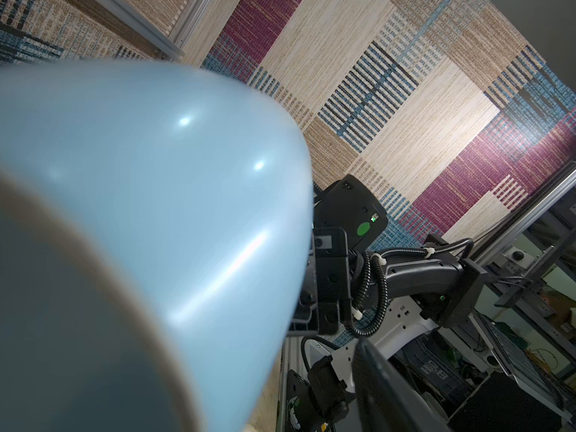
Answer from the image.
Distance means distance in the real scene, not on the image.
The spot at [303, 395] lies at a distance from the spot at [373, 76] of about 72.3 centimetres.
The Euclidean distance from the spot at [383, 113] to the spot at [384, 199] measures 22.1 centimetres.
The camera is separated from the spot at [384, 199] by 73.8 centimetres.
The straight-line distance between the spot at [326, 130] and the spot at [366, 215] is 49.5 centimetres.
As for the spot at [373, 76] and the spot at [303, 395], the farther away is the spot at [373, 76].
